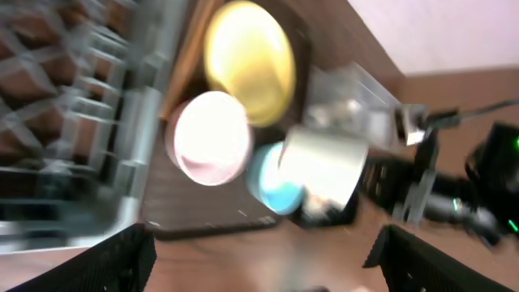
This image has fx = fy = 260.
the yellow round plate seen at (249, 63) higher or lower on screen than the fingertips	Higher
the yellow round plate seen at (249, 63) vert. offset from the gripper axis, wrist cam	Up by 4 mm
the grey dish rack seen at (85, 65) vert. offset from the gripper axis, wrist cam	Up by 31 mm
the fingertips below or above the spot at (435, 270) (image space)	Above
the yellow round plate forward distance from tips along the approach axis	377 mm
